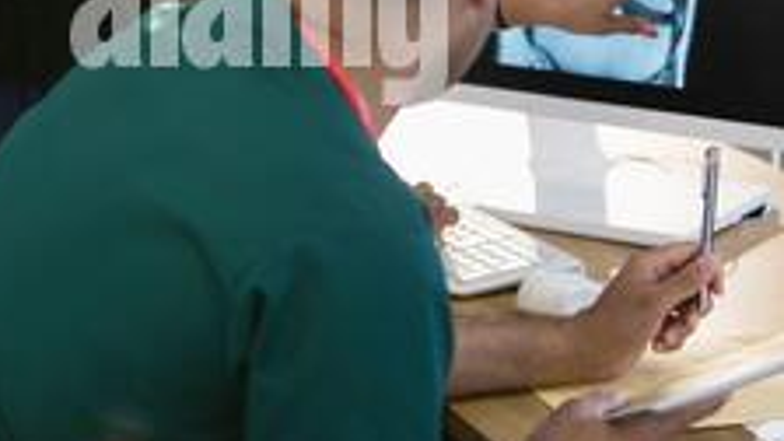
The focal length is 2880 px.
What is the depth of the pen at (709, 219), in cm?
255.7
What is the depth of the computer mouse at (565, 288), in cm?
274.2
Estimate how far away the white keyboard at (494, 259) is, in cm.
288.1
